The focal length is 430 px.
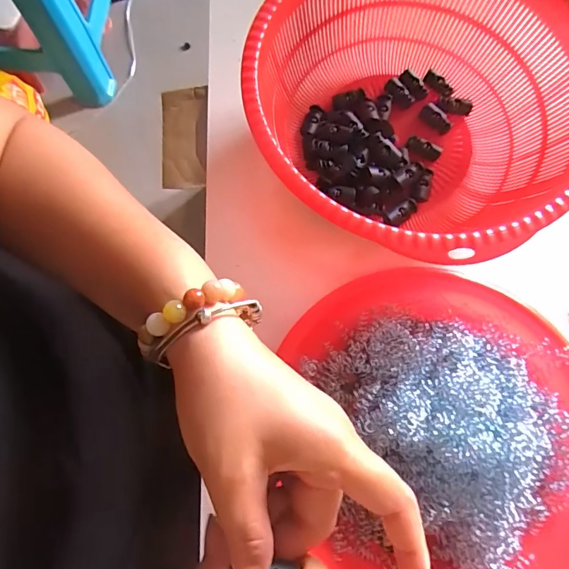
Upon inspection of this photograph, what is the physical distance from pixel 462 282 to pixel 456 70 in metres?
0.187

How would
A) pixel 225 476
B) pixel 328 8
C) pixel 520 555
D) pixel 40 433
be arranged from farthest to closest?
pixel 328 8 > pixel 520 555 > pixel 40 433 > pixel 225 476

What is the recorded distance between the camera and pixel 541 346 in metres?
0.315

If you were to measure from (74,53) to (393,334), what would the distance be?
2.620 feet

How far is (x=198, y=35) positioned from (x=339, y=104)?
0.734 m

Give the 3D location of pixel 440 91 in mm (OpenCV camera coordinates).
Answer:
(129, -164, 372)

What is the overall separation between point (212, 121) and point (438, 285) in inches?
9.25

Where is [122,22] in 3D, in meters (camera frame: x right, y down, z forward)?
(-0.363, -0.584, 0.927)

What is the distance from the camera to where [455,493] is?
0.270m

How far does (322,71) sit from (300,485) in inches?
12.55

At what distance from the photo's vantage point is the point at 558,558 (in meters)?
0.291

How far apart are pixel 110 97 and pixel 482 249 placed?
898 mm

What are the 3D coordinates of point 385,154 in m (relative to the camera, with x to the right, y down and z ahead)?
(0.077, -0.103, 0.343)

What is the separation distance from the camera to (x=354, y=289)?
0.316 m

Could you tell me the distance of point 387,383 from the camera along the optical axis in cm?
30.0

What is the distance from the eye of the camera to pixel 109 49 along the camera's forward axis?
0.985 metres

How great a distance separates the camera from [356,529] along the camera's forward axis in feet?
0.963

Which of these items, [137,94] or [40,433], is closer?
[40,433]

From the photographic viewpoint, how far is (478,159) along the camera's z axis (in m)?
0.366

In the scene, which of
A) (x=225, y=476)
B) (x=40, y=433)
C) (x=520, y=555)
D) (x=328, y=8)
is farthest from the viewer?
(x=328, y=8)

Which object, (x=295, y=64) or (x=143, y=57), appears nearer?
(x=295, y=64)

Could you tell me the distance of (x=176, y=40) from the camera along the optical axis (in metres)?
0.938
